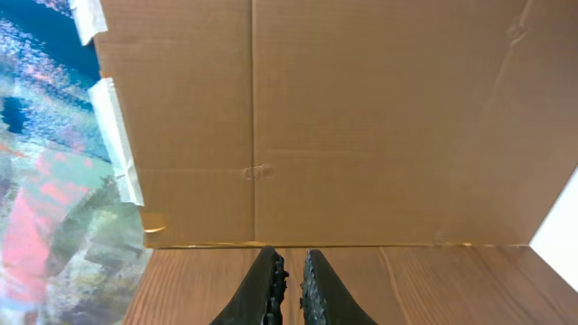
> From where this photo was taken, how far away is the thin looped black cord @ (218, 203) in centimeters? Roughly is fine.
Not in view.
